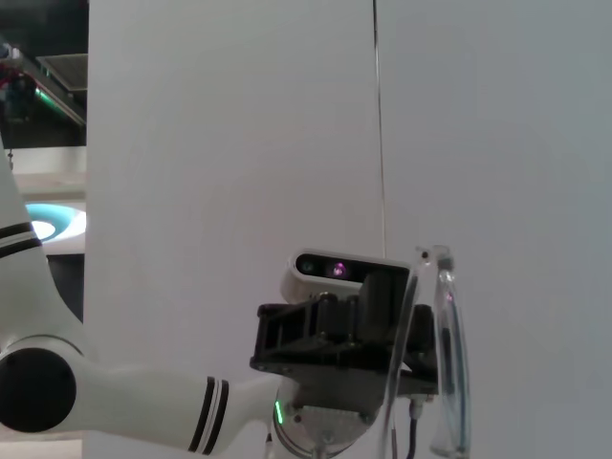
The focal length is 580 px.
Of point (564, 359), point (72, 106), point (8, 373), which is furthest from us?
point (72, 106)

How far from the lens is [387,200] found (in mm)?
756

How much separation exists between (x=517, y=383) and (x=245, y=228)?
0.394 m

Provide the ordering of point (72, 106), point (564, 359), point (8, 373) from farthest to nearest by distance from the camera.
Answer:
point (72, 106)
point (564, 359)
point (8, 373)

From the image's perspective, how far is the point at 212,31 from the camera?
0.787 metres

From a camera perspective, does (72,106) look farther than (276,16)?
Yes

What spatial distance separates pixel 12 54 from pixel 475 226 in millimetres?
2415

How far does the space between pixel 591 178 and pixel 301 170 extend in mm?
377

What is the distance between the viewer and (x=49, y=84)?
2.646m

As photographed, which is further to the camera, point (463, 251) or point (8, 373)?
point (463, 251)

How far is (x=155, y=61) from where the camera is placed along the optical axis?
2.568 feet

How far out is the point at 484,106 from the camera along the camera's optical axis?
2.529ft

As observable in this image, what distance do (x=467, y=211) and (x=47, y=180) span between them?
2.225 meters

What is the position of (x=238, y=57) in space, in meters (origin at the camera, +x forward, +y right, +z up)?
(0.782, -0.100, 0.233)

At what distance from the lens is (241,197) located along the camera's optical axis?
758 millimetres

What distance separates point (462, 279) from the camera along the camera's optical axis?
742 mm

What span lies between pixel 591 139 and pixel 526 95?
102mm

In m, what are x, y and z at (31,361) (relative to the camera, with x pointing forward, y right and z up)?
(0.357, -0.172, -0.080)

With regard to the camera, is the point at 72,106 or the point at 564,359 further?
the point at 72,106

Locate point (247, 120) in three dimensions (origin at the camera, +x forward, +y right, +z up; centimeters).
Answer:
(77.2, -8.7, 14.7)

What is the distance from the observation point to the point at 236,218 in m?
0.754

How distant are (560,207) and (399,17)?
0.330 m

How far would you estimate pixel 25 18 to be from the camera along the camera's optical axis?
2407 mm
